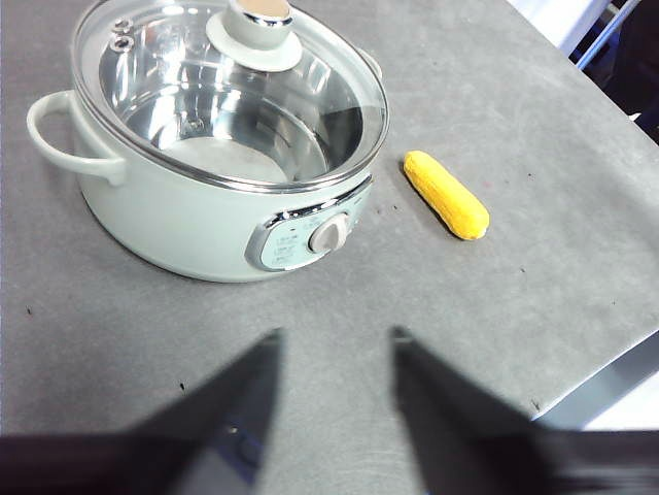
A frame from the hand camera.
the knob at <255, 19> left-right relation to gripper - Left
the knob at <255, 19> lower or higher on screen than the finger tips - Higher
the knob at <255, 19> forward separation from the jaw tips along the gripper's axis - 23.1 cm
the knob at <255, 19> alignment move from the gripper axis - Left 5.4 cm and up 10.5 cm
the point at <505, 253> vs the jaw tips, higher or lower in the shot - Higher
